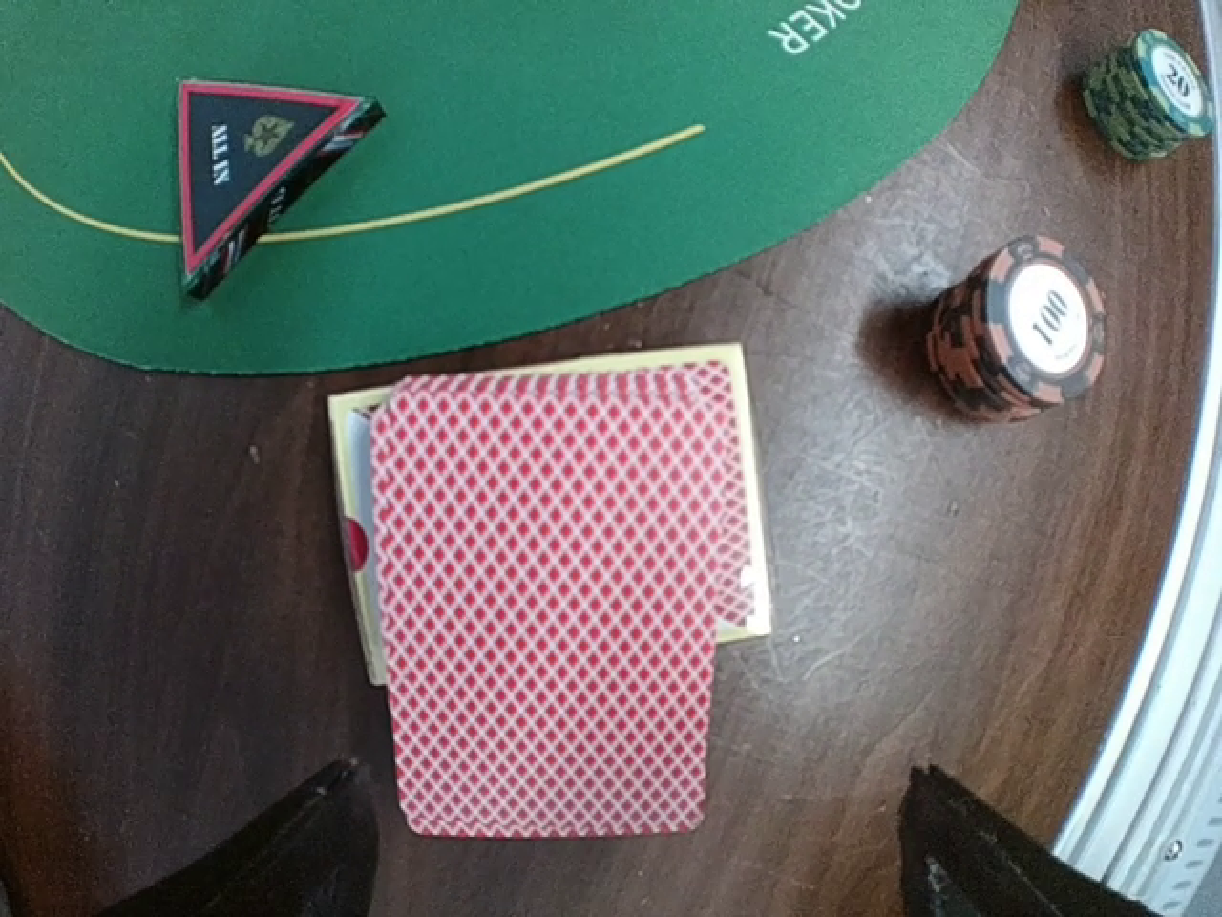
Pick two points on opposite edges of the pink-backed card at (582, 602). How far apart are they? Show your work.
Actual size ~ 6.5 cm
Edge pixels: (382, 611), (723, 597)
Size in the image = sqrt((723 - 382)**2 + (611 - 597)**2) = 341 px
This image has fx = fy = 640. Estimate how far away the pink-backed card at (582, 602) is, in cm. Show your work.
Depth = focal length * actual size / size in the image = 640 * 6.5 / 341 = 12.2 cm
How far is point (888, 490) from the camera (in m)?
0.158
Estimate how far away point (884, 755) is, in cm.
16.3
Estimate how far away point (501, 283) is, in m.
0.146
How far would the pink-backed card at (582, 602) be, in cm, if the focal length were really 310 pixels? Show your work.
Depth = focal length * actual size / size in the image = 310 * 6.5 / 341 = 5.9 cm
